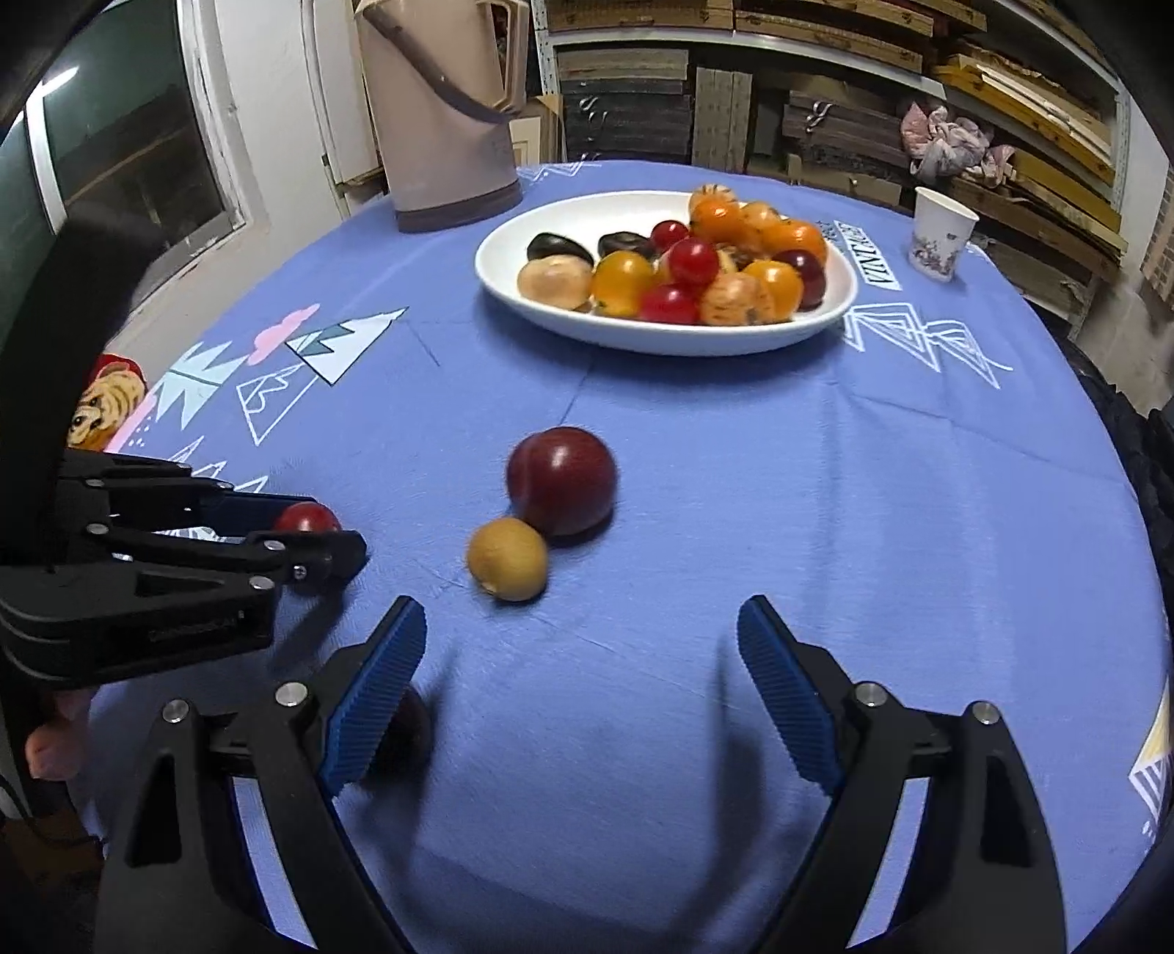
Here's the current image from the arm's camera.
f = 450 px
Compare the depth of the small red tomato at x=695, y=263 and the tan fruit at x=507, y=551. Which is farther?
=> the small red tomato
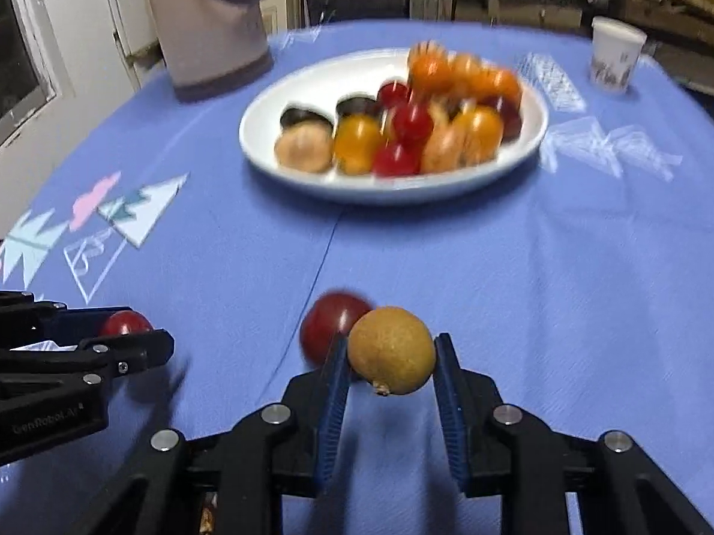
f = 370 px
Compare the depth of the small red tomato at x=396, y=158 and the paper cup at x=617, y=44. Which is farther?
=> the paper cup
